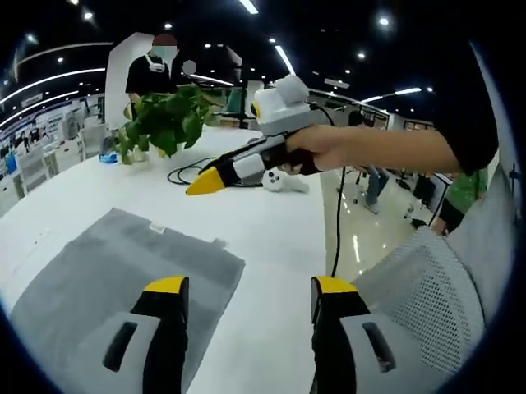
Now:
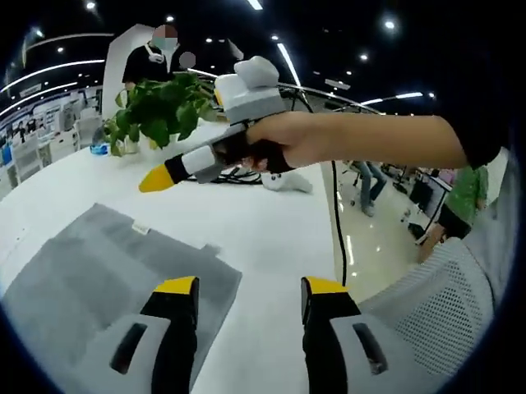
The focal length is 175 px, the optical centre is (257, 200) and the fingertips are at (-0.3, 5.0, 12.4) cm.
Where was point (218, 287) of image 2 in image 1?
[224, 273]
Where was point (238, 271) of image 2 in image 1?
[241, 259]
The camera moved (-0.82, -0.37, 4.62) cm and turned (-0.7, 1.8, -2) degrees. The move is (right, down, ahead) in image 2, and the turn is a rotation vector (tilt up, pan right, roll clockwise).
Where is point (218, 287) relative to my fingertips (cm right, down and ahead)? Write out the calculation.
Match in image 1: (224, 273)
Lens distortion: too large to triangulate
Depth by eye ≈ 18.6 cm
Right of the camera ≈ -4.7 cm
Down from the camera ≈ 10.5 cm
From the fingertips = (right, down, depth) - fingertips = (-4.7, 10.5, 18.6) - (-0.3, 5.0, 12.4) = (-4.4, 5.5, 6.2) cm
Is that point where the fingertips would close? no
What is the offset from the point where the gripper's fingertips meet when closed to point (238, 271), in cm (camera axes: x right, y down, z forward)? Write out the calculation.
Match in image 1: (241, 259)
Lens distortion: too large to triangulate
Depth by eye ≈ 21.4 cm
Right of the camera ≈ -2.5 cm
Down from the camera ≈ 9.3 cm
From the fingertips = (right, down, depth) - fingertips = (-2.5, 9.3, 21.4) - (-0.3, 5.0, 12.4) = (-2.2, 4.3, 9.0) cm
Is that point where the fingertips would close? no
